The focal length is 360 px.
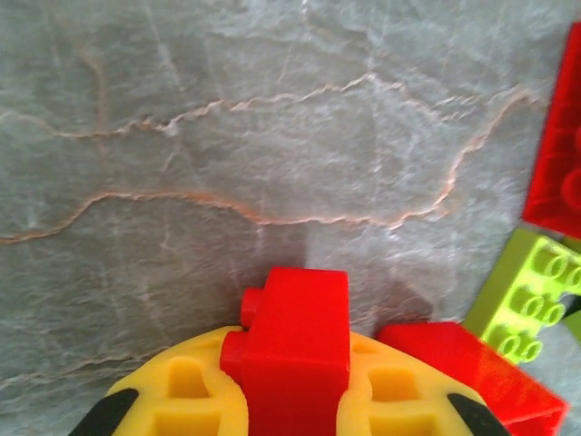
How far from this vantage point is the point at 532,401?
0.09 m

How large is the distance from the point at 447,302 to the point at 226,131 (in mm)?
99

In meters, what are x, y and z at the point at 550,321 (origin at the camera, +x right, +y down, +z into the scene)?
(0.100, 0.038, 0.133)

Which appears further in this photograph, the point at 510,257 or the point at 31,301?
the point at 510,257

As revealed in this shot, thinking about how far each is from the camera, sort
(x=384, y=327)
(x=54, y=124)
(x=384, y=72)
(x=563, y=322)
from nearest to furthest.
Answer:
1. (x=54, y=124)
2. (x=384, y=72)
3. (x=384, y=327)
4. (x=563, y=322)

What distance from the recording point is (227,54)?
0.07 meters

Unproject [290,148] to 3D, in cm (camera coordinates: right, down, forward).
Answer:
(0.1, -1.7, 8.5)

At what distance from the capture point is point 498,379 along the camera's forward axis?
97 millimetres

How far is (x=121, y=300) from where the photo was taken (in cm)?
8.2

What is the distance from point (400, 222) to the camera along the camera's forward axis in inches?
4.19

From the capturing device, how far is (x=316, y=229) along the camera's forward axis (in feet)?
0.31

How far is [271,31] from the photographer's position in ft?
0.25

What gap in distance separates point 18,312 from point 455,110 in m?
0.12

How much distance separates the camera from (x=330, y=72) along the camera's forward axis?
0.273ft

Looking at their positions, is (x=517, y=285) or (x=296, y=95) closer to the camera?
(x=296, y=95)

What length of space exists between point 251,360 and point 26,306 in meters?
0.05

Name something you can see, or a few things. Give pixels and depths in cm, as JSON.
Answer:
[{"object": "lime green brick", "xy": [531, 295], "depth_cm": 12.4}]

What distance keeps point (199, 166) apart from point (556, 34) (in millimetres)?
112
